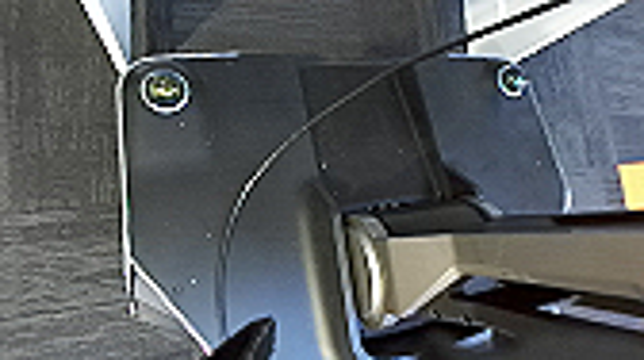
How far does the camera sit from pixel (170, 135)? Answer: I'd estimate 16in.
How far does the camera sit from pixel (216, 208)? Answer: I'd estimate 16in.
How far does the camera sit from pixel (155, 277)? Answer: I'd estimate 14in.
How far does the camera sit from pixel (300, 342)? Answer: I'd estimate 15in.
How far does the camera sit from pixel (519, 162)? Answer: I'd estimate 22in.
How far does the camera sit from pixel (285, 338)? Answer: I'd estimate 15in.
